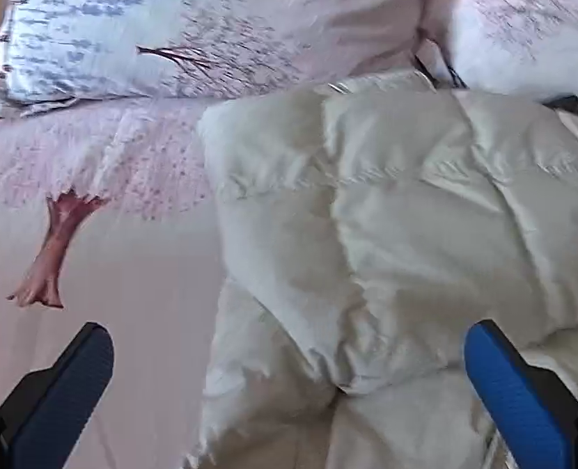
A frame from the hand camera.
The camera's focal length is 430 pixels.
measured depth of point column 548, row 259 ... 196 mm.
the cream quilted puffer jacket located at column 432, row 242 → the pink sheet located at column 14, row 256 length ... 248 mm.
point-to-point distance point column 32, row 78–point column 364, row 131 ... 297 mm.
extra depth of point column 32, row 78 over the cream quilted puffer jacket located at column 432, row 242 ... 121 mm.
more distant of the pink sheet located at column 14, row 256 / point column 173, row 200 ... Point column 173, row 200.
